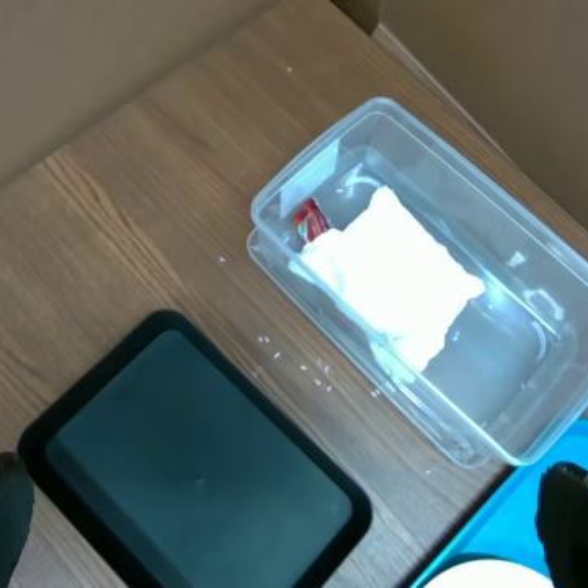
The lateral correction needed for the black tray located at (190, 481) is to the left.
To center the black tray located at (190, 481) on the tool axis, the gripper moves 8.9 cm left and 29.1 cm down.
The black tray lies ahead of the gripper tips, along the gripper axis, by 28.8 cm.
